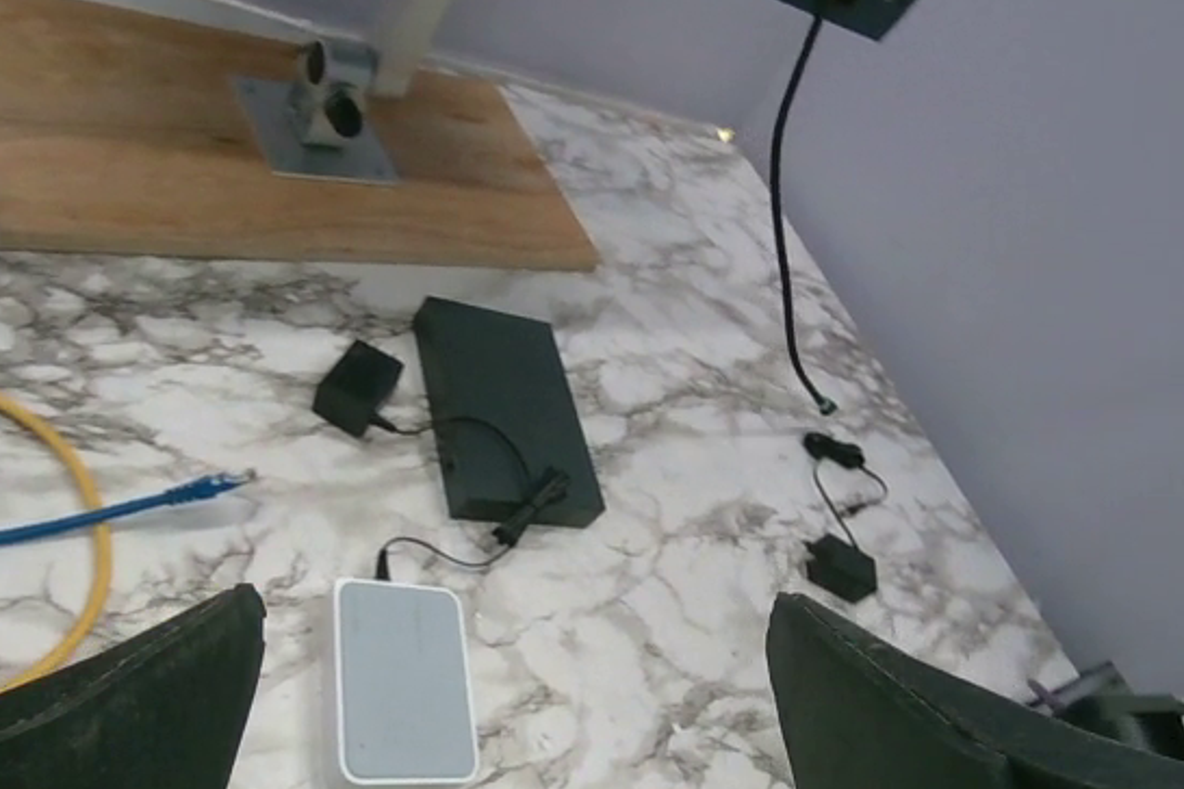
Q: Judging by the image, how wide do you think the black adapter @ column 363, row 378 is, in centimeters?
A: 3.4 cm
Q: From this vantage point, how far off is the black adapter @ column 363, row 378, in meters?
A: 0.494 m
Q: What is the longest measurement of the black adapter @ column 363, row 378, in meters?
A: 0.052 m
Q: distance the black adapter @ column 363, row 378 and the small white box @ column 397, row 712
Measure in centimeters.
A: 19.9 cm
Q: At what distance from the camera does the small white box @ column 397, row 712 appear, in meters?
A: 0.401 m
